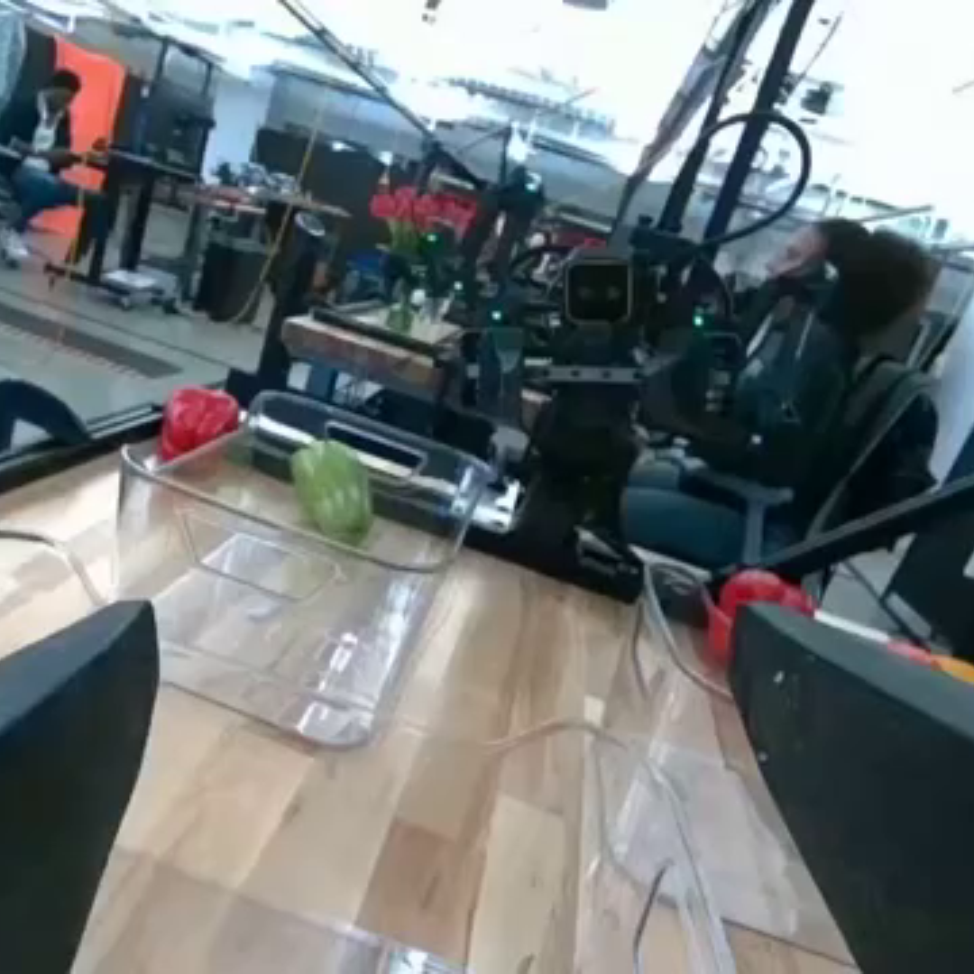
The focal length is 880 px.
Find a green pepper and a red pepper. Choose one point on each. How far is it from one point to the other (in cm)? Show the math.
Green pepper: at (328, 472), depth ≈ 69.0 cm
Red pepper: at (201, 415), depth ≈ 72.6 cm
Gap in the image plane ≈ 11.7 cm
Depth gap = 72.6 - 69.0 = 3.6 cm
Straight-line distance = √(gap in the image plane² + depth gap²) = √(11.7² + 3.6²) = 12.2 cm
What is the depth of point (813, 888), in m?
0.420
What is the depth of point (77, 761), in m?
0.083
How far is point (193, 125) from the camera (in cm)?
505.2
